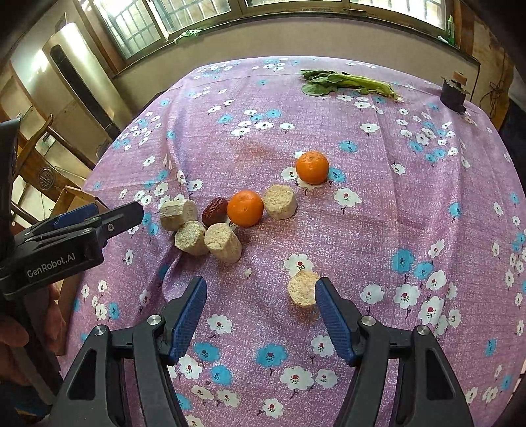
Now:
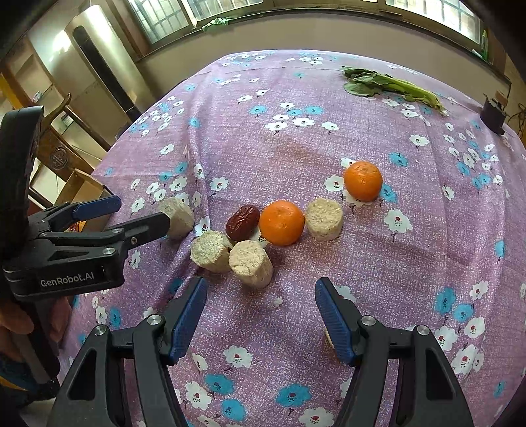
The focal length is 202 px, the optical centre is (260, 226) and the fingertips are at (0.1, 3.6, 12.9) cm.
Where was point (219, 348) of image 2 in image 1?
[203, 317]
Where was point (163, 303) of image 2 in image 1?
[154, 287]
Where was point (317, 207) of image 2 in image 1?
[272, 192]
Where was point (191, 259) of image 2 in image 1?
[175, 247]
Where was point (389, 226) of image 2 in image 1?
[338, 202]
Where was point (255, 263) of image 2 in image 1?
[224, 239]
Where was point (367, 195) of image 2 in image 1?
[315, 179]
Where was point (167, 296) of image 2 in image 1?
[158, 281]
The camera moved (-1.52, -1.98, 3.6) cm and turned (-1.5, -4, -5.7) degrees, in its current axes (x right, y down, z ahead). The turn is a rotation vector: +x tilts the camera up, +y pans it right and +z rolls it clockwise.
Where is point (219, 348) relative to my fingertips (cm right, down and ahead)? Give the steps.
Match in image 1: (203, 317)
Lens distortion: too large to triangulate
Depth by eye ≈ 12.8 cm
Right of the camera ≈ -3.0 cm
Down from the camera ≈ 9.0 cm
Offset = (right, down, depth) − fingertips = (-3.0, 9.0, 12.8) − (0.1, 3.6, 12.9) = (-3.1, 5.4, -0.1) cm
Between the fingers? no
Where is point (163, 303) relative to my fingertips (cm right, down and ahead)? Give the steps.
Match in image 1: (154, 287)
Lens distortion: too large to triangulate
Depth by eye ≈ 14.3 cm
Right of the camera ≈ -7.9 cm
Down from the camera ≈ 6.3 cm
Offset = (right, down, depth) − fingertips = (-7.9, 6.3, 14.3) − (0.1, 3.6, 12.9) = (-8.0, 2.7, 1.4) cm
Between the fingers? no
